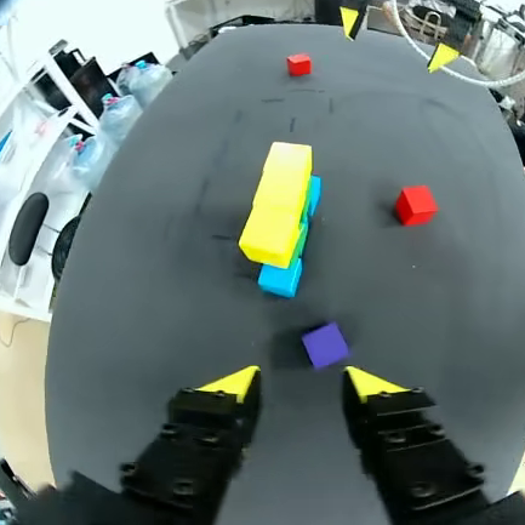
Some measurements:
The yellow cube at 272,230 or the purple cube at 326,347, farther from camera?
purple cube
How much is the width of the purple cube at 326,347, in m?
0.030
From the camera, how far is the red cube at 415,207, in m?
0.227
